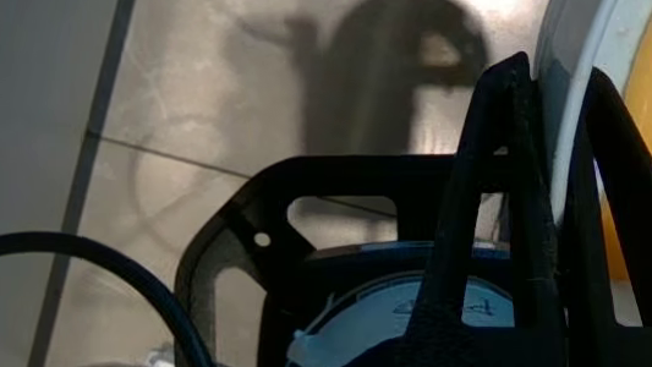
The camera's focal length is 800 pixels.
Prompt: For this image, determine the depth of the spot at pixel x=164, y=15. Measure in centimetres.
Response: About 73.9 cm

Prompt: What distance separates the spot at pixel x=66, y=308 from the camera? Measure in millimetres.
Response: About 805 mm

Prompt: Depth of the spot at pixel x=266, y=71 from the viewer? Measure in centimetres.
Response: About 74.0 cm

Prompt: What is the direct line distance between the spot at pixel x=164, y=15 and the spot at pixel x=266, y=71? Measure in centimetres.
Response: About 10.1 cm

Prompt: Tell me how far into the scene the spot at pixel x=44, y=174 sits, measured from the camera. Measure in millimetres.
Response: About 611 mm

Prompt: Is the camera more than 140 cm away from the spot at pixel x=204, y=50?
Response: No

